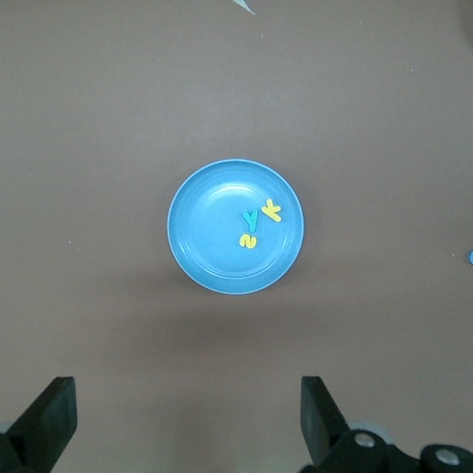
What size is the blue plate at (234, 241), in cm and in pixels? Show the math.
True size ≈ 19.8 cm
Edges: (235, 159), (235, 294)
Size in pixels = 294 - 159 = 135 px
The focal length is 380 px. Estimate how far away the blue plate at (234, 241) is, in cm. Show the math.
Depth = focal length * true size / size in pixels = 380 * 19.8 / 135 = 55.7 cm
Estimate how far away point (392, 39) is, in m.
0.53
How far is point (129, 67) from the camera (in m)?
0.55
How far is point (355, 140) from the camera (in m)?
0.55
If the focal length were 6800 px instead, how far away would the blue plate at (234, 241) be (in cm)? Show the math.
Depth = focal length * true size / size in pixels = 6800 * 19.8 / 135 = 997.3 cm
